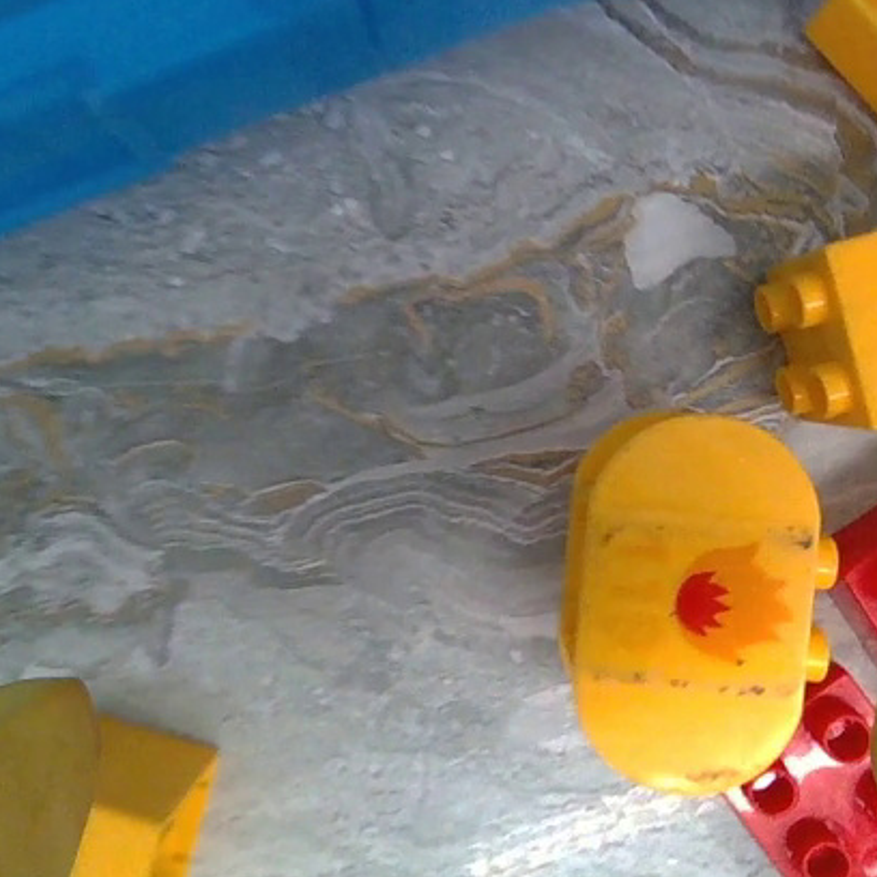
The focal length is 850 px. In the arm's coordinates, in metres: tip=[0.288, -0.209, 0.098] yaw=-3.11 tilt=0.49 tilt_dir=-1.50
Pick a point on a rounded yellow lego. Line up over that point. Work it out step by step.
Rounded yellow lego: pixel (695, 600)
Spot straight below the gripper: (488, 595)
Offset right in the image ≈ 0.034 m
Offset up in the image ≈ 0.005 m
Image right, in the arm's axes = (cos(yaw), sin(yaw)) = (cos(-3.11), sin(-3.11)) = (-1.000, -0.032)
Image up, in the arm's axes = (-sin(yaw), cos(yaw)) = (0.032, -1.000)
Move = offset right * image right + offset up * image up = 0.034 * (-1.000, -0.032) + 0.005 * (0.032, -1.000) = (-0.034, -0.006) m
Target = tip + move = (0.288, -0.209) + (-0.034, -0.006) = (0.254, -0.215) m
Distance to move = sqrt((-0.034)^2 + (-0.006)^2) = 0.035 m
Already lined up (within 0.02 m)? 0.035 >= 0.02, so no
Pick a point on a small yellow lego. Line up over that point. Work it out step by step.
Small yellow lego: pixel (138, 835)
Spot straight below the gripper: (488, 595)
Offset right in the image ≈ -0.059 m
Offset up in the image ≈ -0.035 m
Image right, in the arm's axes = (cos(yaw), sin(yaw)) = (cos(-3.11), sin(-3.11)) = (-1.000, -0.032)
Image up, in the arm's axes = (-sin(yaw), cos(yaw)) = (0.032, -1.000)
Move = offset right * image right + offset up * image up = -0.059 * (-1.000, -0.032) + (-0.035) * (0.032, -1.000) = (0.058, 0.037) m
Target = tip + move = (0.288, -0.209) + (0.058, 0.037) = (0.346, -0.172) m
Distance to move = sqrt(0.058^2 + 0.037^2) = 0.069 m
Already lined up (within 0.02 m)? 0.069 >= 0.02, so no
